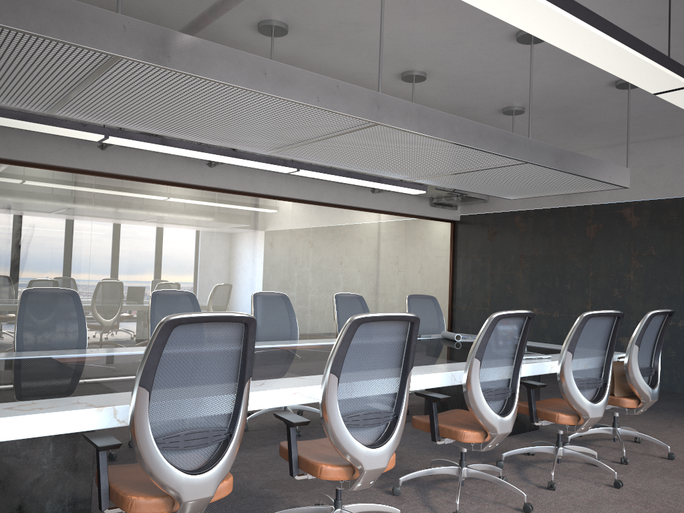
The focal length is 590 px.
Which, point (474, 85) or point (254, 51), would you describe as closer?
point (254, 51)

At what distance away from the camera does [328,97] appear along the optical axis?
11.4 feet

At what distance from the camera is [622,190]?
27.4ft

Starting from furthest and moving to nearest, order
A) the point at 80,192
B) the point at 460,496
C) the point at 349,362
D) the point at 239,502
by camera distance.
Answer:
the point at 80,192 > the point at 460,496 > the point at 239,502 > the point at 349,362

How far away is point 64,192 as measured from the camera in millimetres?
6647

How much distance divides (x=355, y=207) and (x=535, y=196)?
10.9 ft

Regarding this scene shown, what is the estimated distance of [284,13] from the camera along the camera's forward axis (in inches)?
181

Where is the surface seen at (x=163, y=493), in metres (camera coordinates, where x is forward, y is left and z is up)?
(2.28, 0.69, -0.91)

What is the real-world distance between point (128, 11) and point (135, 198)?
2.89 meters

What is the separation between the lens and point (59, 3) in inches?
101

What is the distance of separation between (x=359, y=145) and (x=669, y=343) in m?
5.66

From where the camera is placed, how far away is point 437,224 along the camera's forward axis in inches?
412

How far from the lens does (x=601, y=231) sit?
8.57 metres

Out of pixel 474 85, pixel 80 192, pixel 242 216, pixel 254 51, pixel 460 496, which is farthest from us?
pixel 242 216

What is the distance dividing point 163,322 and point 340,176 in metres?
4.79

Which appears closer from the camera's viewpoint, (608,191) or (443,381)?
(443,381)

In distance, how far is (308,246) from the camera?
8.72 meters

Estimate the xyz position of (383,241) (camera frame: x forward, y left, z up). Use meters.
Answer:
(9.65, -0.67, 0.24)

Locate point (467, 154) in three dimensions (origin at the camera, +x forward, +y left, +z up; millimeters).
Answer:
(4639, -986, 798)

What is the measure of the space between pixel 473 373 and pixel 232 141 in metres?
2.47

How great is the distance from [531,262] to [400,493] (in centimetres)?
657

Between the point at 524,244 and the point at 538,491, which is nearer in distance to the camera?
the point at 538,491

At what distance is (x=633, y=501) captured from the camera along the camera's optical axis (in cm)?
364
